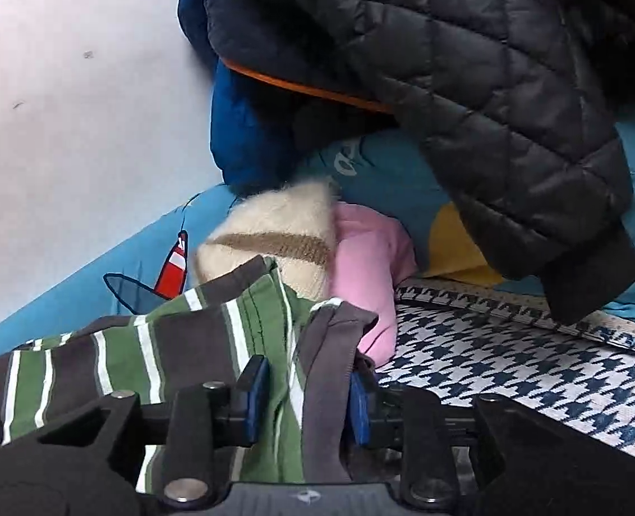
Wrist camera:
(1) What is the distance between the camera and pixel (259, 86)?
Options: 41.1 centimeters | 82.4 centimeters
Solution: 41.1 centimeters
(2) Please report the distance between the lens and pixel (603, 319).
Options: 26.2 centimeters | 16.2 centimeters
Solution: 26.2 centimeters
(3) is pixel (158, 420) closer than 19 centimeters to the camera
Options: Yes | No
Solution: Yes
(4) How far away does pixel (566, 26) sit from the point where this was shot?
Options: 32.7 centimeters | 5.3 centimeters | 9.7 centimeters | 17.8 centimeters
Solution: 17.8 centimeters
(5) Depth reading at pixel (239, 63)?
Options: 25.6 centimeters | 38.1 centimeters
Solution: 38.1 centimeters
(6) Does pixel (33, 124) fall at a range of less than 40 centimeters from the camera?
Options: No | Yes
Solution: No
